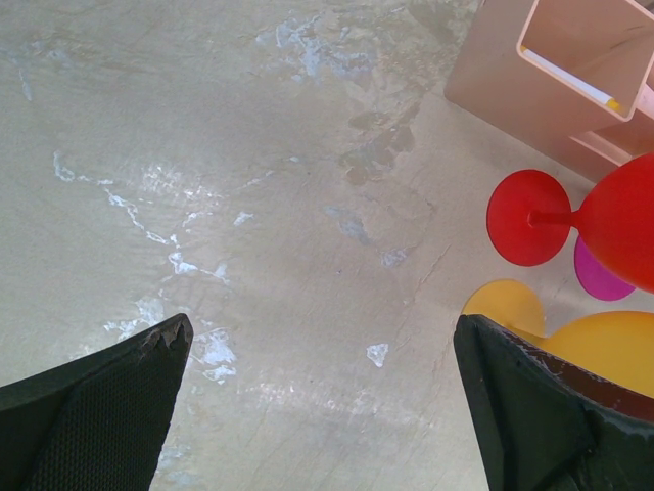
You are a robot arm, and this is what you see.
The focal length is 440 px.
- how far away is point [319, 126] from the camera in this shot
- Roughly 29.7 centimetres.
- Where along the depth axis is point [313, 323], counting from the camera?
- I'd estimate 30.3 centimetres.
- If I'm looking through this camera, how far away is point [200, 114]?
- About 28.2 centimetres from the camera.
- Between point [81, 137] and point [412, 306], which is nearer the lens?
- Point [81, 137] is the nearer one.
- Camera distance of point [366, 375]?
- That's 31.2 centimetres.
